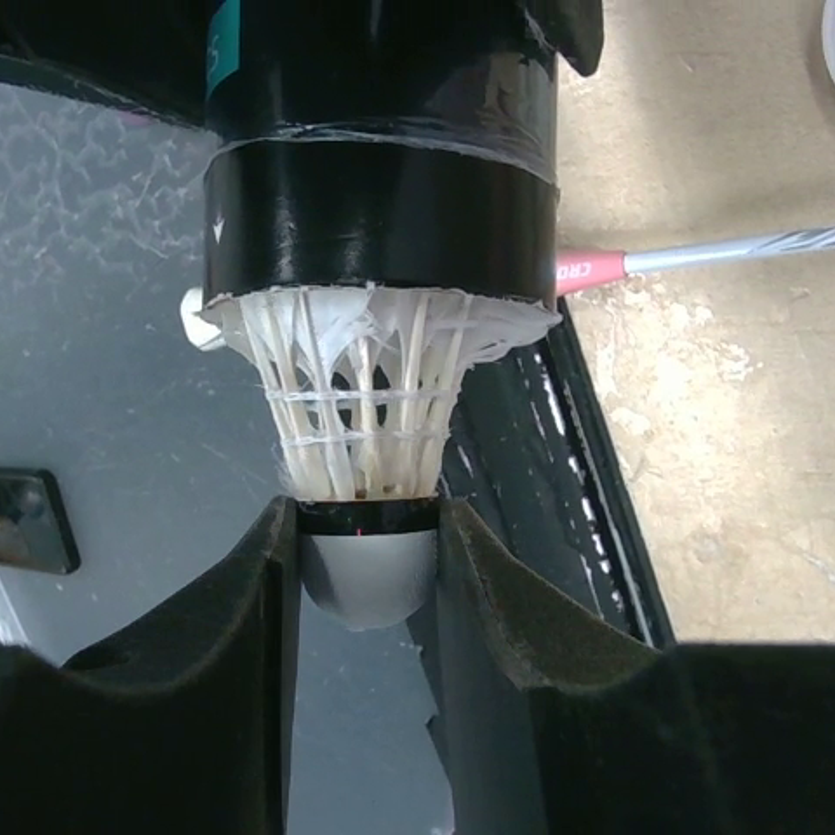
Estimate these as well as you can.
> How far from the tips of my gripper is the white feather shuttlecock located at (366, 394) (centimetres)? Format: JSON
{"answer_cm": 3.4}
